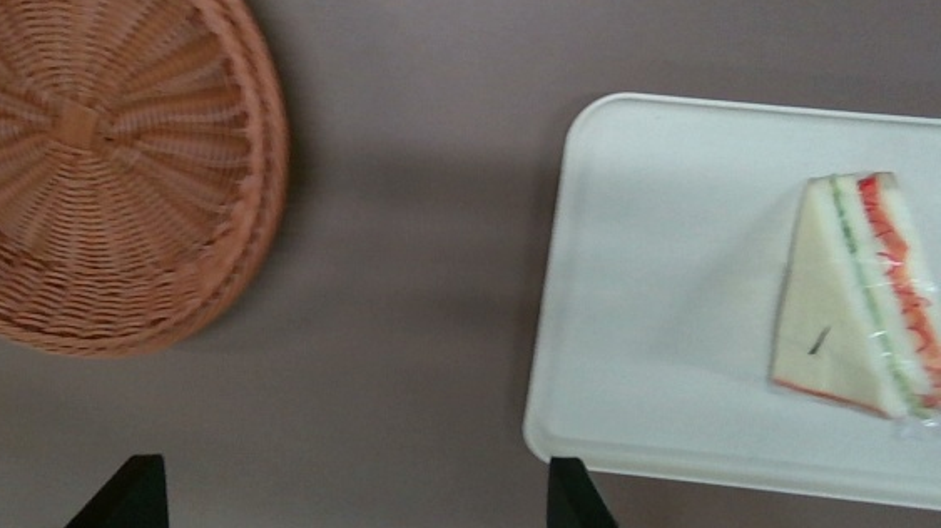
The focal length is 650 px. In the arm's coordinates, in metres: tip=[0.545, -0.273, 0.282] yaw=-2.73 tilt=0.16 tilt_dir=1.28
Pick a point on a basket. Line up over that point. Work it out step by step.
Basket: pixel (57, 99)
Going straight down, the gripper lands at: (433, 215)
Offset right in the image ≈ -0.244 m
Offset up in the image ≈ 0.077 m
Image right, in the arm's axes = (cos(yaw), sin(yaw)) = (cos(-2.73), sin(-2.73)) = (-0.916, -0.400)
Image up, in the arm's axes = (-sin(yaw), cos(yaw)) = (0.400, -0.916)
Move = offset right × image right + offset up × image up = -0.244 × (-0.916, -0.400) + 0.077 × (0.400, -0.916) = (0.254, 0.027) m
Goal = tip + move = (0.545, -0.273) + (0.254, 0.027) = (0.799, -0.246) m
Distance to move = √(0.254² + 0.027²) = 0.255 m
Lined up to begin with (within 0.02 m)? 0.255 ≥ 0.02, so no
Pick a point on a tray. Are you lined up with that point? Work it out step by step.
Tray: pixel (657, 333)
Going straight down, the gripper lands at: (433, 215)
Offset right in the image ≈ 0.152 m
Offset up in the image ≈ -0.081 m
Image right, in the arm's axes = (cos(yaw), sin(yaw)) = (cos(-2.73), sin(-2.73)) = (-0.916, -0.400)
Image up, in the arm's axes = (-sin(yaw), cos(yaw)) = (0.400, -0.916)
Move = offset right × image right + offset up × image up = 0.152 × (-0.916, -0.400) + (-0.081) × (0.400, -0.916) = (-0.172, 0.013) m
Goal = tip + move = (0.545, -0.273) + (-0.172, 0.013) = (0.373, -0.260) m
Distance to move = √((-0.172)² + 0.013²) = 0.172 m
Lined up (within 0.02 m)? 0.172 ≥ 0.02, so no
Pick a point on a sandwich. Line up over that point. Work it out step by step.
Sandwich: pixel (859, 294)
Going straight down, the gripper lands at: (433, 215)
Offset right in the image ≈ 0.272 m
Offset up in the image ≈ -0.047 m
Image right, in the arm's axes = (cos(yaw), sin(yaw)) = (cos(-2.73), sin(-2.73)) = (-0.916, -0.400)
Image up, in the arm's axes = (-sin(yaw), cos(yaw)) = (0.400, -0.916)
Move = offset right × image right + offset up × image up = 0.272 × (-0.916, -0.400) + (-0.047) × (0.400, -0.916) = (-0.268, -0.066) m
Goal = tip + move = (0.545, -0.273) + (-0.268, -0.066) = (0.277, -0.339) m
Distance to move = √((-0.268)² + (-0.066)²) = 0.276 m
Lined up to begin with (within 0.02 m)? 0.276 ≥ 0.02, so no
